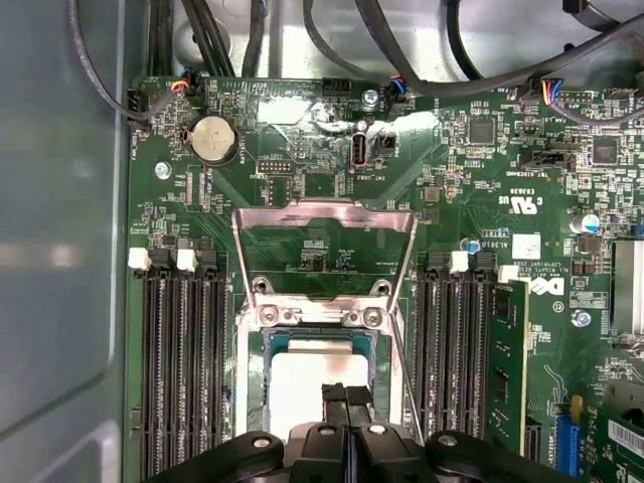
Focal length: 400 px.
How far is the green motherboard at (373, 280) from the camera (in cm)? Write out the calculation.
Physical size ≈ 22.3 cm
Edge pixels: (129, 280), (612, 280)
Size in pixels = 612 − 129 = 483 px
Depth = focal length × physical size / size in pixels = 400 × 22.3 / 483 = 18.5 cm
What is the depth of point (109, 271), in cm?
17.3
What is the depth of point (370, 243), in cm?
18.3
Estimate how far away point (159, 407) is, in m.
0.181
